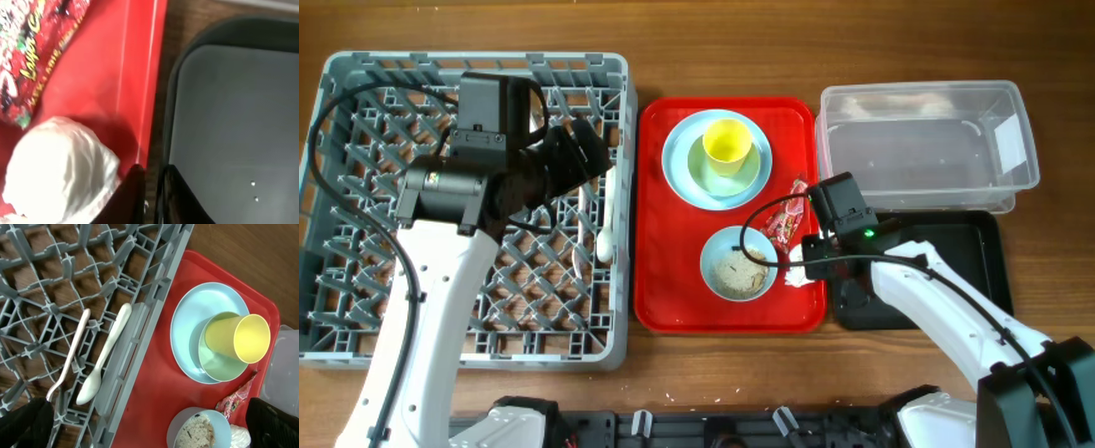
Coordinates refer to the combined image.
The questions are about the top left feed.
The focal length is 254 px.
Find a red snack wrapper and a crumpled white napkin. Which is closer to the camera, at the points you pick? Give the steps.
Red snack wrapper: pixel (8, 37), depth: about 10.4 cm
Crumpled white napkin: pixel (58, 166), depth: about 8.1 cm
Depths: 8.1 < 10.4
Closer: crumpled white napkin
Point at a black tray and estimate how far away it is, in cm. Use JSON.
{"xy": [280, 122], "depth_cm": 12.7}
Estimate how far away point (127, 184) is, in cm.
7.4
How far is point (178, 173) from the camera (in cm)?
8.3
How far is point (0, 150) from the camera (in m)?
0.118
